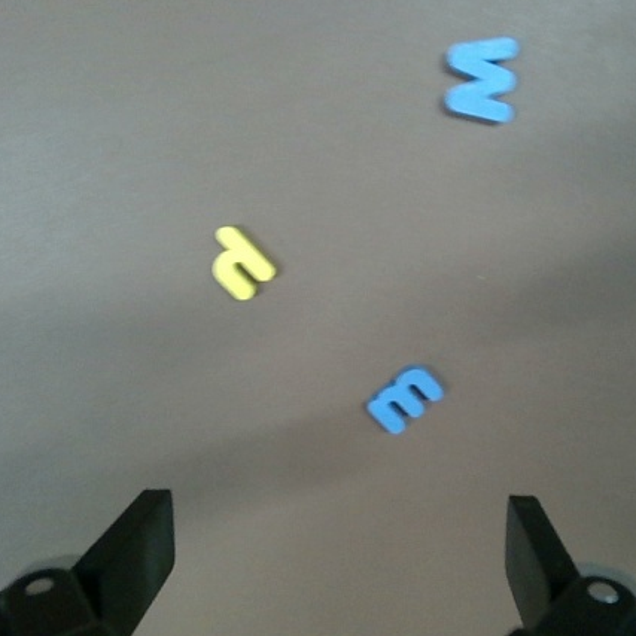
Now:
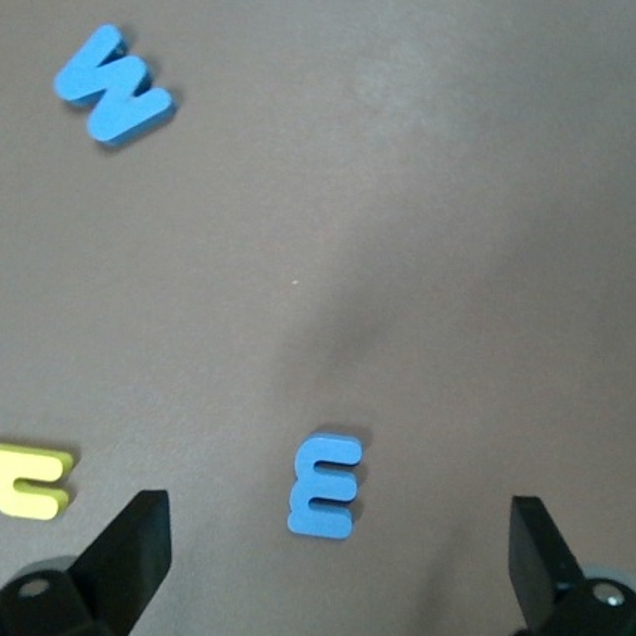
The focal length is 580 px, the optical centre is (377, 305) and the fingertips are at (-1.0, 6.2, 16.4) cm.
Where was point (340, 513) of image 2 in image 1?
[400, 418]
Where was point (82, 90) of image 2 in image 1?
[464, 66]
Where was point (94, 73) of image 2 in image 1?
[479, 63]
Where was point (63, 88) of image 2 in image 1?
[454, 55]
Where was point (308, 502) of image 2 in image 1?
[388, 401]
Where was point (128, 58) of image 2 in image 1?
[507, 73]
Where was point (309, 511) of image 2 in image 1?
[384, 406]
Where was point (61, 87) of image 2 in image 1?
[454, 54]
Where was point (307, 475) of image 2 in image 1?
[401, 387]
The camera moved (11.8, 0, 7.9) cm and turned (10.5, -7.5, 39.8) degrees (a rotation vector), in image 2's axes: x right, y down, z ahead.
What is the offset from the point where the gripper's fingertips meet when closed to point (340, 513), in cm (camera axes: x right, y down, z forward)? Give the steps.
Same point in image 1: (400, 418)
Lens distortion: small
Corrected for the turn = (400, 418) rotated by (-10.5, 7.5, -39.8) degrees = (584, 457)
Parallax in x = 584 − 340 = 244 px
Pixels from centre = 584 − 377 = 207 px
Depth = (focal length × move right − pixels from centre × move ahead) / parallax = (580 × 11.8 − 207 × 7.9) / 244 = (6844 − 1635.3) / 244 = 5208.7 / 244 = 21.3 cm
Right of the camera = (x − centre x) × depth / focal length = (340 − 377) × 21.3 / 580 = -1.4 cm
Down from the camera = (y − centre y) × depth / focal length = (513 − 305) × 21.3 / 580 = 7.6 cm
Offset = (right, down, depth) − fingertips = (-1.4, 7.6, 21.3) − (-1.0, 6.2, 16.4) = (-0.4, 1.4, 4.9) cm
Between the fingers? no
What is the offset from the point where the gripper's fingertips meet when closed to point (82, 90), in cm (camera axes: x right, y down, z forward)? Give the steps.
Same point in image 1: (464, 66)
Lens distortion: small
Corrected for the turn = (464, 66) rotated by (-10.5, 7.5, -39.8) degrees = (398, 149)
Parallax in x = 398 − 82 = 316 px
Pixels from centre = 398 − 377 = 21 px
Depth = (focal length × move right − pixels from centre × move ahead) / parallax = (580 × 11.8 − 21 × 7.9) / 316 = (6844 − 165.9) / 316 = 6678.1 / 316 = 21.1 cm
Right of the camera = (x − centre x) × depth / focal length = (82 − 377) × 21.1 / 580 = -10.7 cm
Down from the camera = (y − centre y) × depth / focal length = (90 − 305) × 21.1 / 580 = -7.8 cm
Offset = (right, down, depth) − fingertips = (-10.7, -7.8, 21.1) − (-1.0, 6.2, 16.4) = (-9.7, -14.0, 4.7) cm
Between the fingers? no
